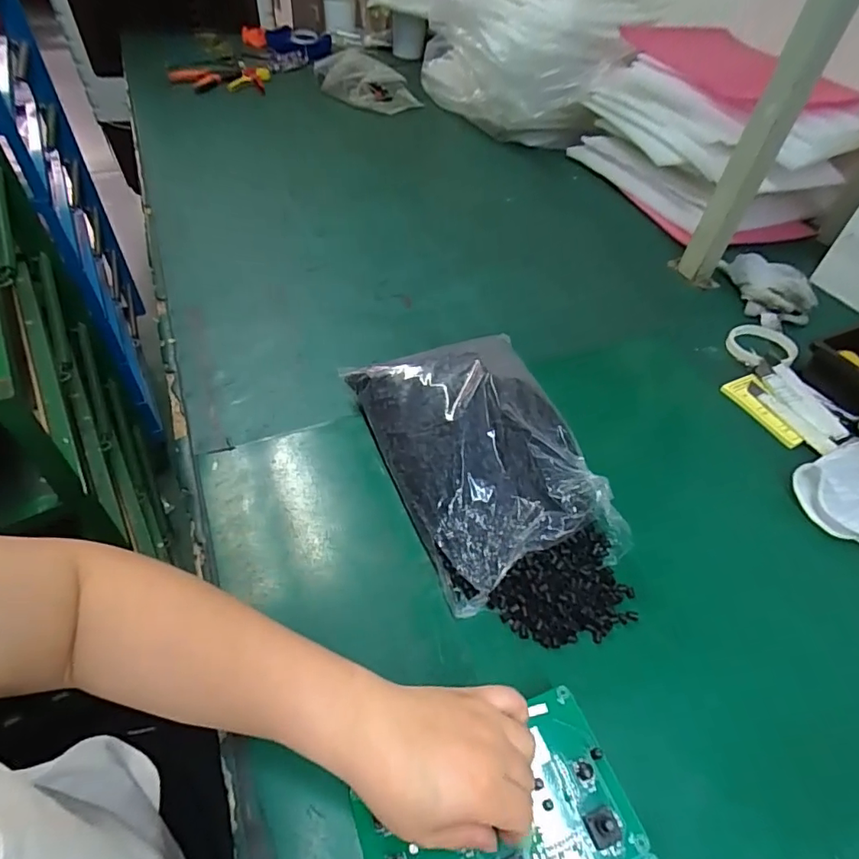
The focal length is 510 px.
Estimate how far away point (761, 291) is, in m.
0.77
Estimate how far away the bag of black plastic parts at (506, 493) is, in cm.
49.6
